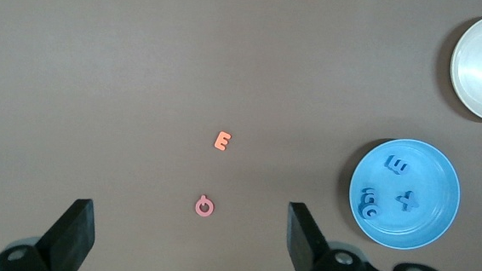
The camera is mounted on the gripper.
How broad is the blue plate? (Unit: metres)
Roughly 0.196 m
What's the depth to the blue plate? (Unit: metres)
Roughly 0.605 m
